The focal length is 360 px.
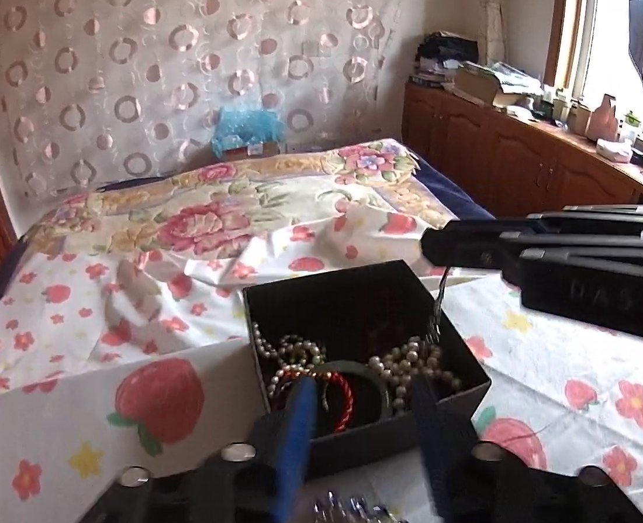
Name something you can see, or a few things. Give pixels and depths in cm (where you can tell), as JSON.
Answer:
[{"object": "red twisted cord bracelet", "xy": [347, 394]}, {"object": "black box", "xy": [365, 365], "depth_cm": 23.6}, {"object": "thin chain", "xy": [438, 306]}, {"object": "strawberry-print sheet", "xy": [72, 412], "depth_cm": 22.0}]

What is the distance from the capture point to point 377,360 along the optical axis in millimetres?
232

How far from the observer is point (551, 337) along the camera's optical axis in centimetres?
27.8

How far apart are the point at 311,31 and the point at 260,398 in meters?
1.951

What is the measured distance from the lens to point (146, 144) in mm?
1708

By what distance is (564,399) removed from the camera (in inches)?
8.80

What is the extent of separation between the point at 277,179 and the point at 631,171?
4.179 ft

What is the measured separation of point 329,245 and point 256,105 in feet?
4.368

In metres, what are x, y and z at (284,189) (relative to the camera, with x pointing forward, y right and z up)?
(1.145, -0.122, 0.233)

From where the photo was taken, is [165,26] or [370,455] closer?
[370,455]

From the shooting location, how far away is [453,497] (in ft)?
0.198

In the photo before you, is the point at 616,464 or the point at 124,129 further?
the point at 124,129

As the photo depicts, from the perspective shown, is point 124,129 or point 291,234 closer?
point 291,234

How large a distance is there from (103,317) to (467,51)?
2.128 metres

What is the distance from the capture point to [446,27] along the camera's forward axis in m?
1.829

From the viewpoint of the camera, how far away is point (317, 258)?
2.752 feet

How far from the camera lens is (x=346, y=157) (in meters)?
1.332

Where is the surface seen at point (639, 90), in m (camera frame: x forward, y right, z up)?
(1.085, 1.499, 0.907)
